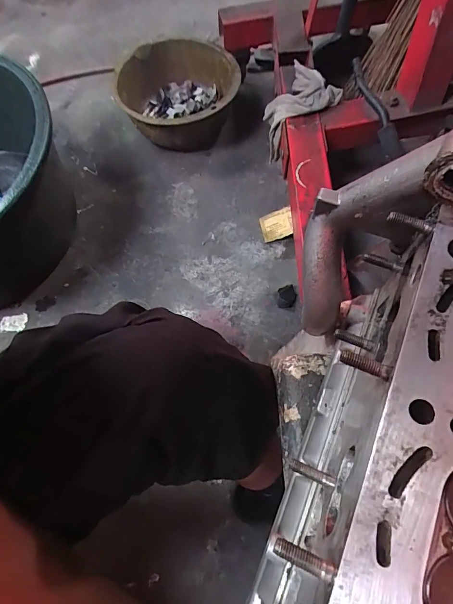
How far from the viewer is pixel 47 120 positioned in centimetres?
66.3

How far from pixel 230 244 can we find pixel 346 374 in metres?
0.62

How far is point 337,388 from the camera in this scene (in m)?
0.28

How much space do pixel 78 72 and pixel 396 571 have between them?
1.39 m

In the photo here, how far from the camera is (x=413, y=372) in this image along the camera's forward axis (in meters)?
0.17

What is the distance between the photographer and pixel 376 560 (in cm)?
14.7

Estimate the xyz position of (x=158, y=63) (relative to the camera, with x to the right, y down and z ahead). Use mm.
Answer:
(-195, -683, 1021)

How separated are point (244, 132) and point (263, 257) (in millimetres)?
518

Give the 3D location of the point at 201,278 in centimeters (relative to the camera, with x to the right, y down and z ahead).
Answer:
(-5.8, -5.5, 83.2)

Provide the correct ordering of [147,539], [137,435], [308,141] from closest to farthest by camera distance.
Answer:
[137,435]
[147,539]
[308,141]

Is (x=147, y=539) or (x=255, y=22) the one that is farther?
(x=255, y=22)

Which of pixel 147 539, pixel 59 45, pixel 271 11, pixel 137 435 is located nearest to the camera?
pixel 137 435

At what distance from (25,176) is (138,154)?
456 mm

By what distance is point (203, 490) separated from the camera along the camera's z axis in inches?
25.62

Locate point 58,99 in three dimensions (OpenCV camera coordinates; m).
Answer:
(-0.516, -0.622, 1.092)

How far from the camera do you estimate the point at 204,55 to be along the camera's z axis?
100.9cm

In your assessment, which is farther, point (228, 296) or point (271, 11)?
point (271, 11)

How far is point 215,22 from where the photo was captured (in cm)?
127.4

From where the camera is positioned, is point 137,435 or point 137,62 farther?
point 137,62

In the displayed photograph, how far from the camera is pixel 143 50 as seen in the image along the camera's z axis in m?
1.01

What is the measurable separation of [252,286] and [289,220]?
7.28 inches

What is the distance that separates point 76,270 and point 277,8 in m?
0.84

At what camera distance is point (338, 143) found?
80.6 centimetres
